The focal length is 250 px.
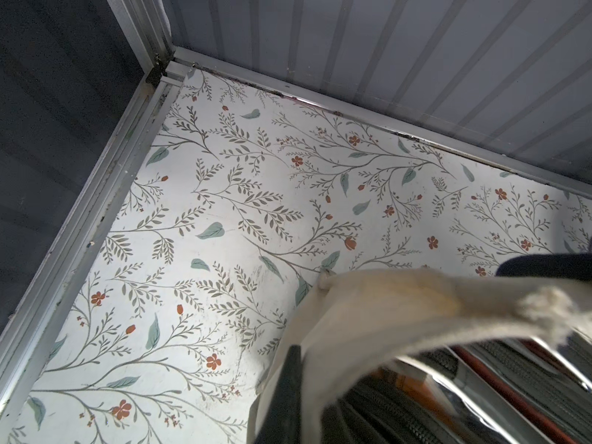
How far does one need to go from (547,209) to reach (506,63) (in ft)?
0.737

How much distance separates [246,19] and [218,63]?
0.084 meters

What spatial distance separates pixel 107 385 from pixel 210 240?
16.4cm

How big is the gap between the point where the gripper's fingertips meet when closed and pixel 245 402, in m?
0.215

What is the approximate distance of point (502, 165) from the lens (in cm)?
40.3

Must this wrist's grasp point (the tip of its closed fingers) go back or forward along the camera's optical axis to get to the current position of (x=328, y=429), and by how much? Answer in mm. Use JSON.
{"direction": "back", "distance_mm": 35}

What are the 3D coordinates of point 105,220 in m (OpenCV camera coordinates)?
(-0.234, -0.002, 0.311)

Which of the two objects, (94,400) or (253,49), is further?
(253,49)

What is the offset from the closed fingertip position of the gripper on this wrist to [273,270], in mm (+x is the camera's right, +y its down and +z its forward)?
(-29, 5, 206)

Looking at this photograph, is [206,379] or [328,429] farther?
[206,379]

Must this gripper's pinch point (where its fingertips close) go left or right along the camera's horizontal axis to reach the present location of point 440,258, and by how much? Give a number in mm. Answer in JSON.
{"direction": "right", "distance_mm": 193}

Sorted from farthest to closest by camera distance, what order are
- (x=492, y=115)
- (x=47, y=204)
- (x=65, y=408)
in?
(x=492, y=115) > (x=47, y=204) > (x=65, y=408)

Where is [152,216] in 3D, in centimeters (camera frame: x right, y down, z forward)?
(-17.2, -0.7, 30.3)

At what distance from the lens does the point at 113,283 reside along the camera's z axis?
0.278m

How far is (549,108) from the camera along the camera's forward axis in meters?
0.330

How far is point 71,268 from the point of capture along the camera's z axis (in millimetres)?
301

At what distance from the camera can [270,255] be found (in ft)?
1.005

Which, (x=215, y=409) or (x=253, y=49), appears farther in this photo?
(x=253, y=49)

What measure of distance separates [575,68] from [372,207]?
27.3cm

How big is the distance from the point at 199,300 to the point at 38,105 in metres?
0.259

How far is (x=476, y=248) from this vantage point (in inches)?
13.54

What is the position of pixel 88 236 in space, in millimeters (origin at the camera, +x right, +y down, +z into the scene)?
(-258, 16, 315)

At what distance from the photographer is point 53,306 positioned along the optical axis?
28.8 centimetres

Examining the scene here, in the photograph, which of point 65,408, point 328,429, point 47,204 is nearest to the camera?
point 328,429

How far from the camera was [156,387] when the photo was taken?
0.255 m

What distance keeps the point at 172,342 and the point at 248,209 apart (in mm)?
161

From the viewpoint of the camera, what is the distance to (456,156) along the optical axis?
38.4 centimetres
